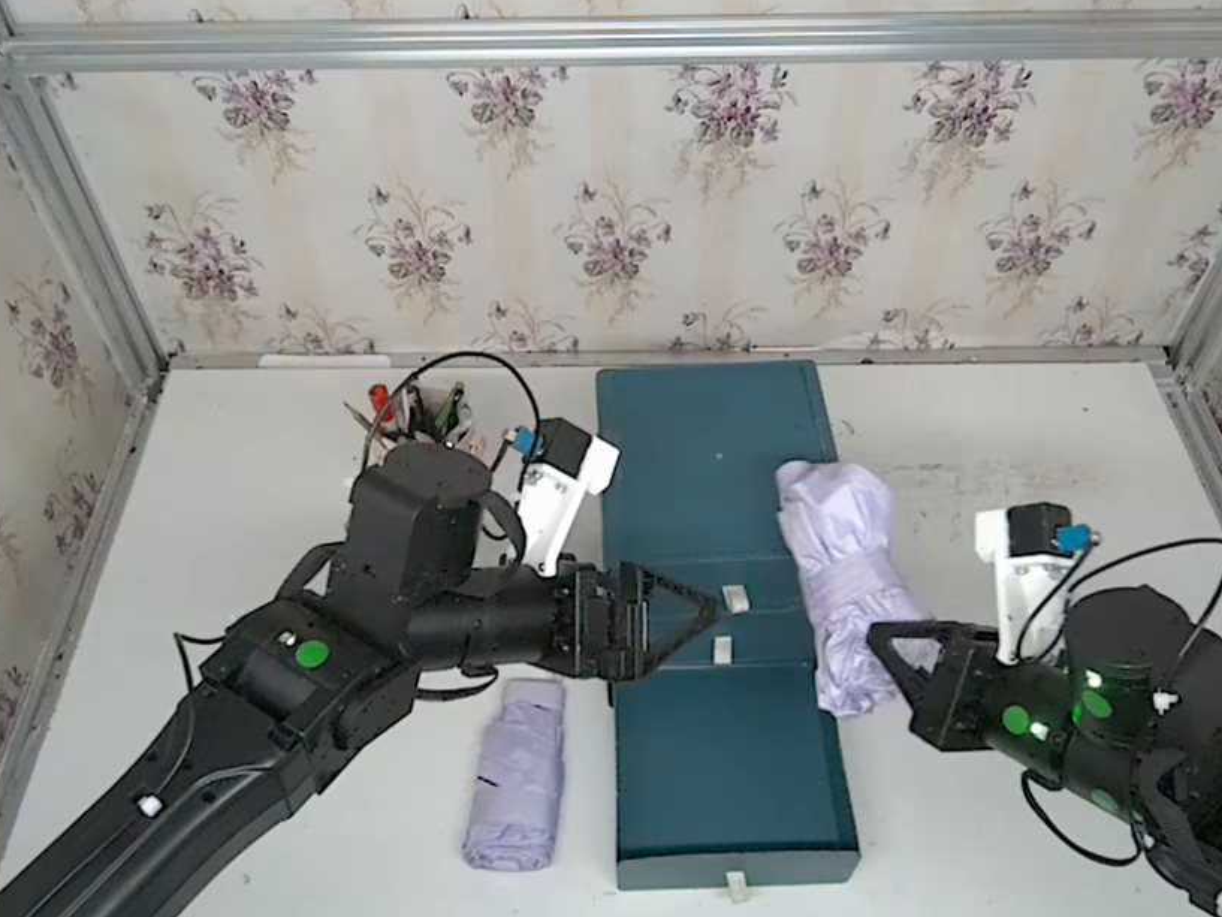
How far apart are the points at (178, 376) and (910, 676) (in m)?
0.92
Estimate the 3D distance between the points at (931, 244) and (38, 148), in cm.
89.1
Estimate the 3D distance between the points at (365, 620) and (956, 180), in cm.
81.7
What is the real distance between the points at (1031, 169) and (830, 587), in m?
0.60
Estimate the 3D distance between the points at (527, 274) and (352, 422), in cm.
30.7
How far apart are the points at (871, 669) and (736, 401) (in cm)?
27.9
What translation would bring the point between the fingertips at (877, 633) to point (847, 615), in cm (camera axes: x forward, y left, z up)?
0.1, 1.9, 1.2
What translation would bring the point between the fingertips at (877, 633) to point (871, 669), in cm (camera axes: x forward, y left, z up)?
-2.1, 0.8, -1.9
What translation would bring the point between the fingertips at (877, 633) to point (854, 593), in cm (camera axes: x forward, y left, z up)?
0.0, 1.5, 2.6
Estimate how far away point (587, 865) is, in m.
0.87
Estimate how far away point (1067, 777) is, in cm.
57.4
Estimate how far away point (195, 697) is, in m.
0.50
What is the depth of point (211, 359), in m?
1.25
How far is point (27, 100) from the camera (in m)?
0.98
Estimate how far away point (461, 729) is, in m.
0.94
